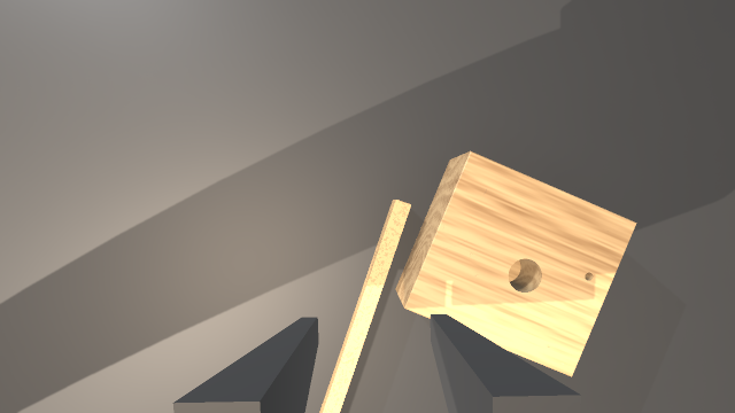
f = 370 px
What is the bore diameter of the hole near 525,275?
0.017 m
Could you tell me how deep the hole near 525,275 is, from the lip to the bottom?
0.023 m
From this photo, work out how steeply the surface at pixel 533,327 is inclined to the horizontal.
0°
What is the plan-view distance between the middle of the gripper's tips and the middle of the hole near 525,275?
0.077 m
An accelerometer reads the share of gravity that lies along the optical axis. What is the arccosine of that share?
2°
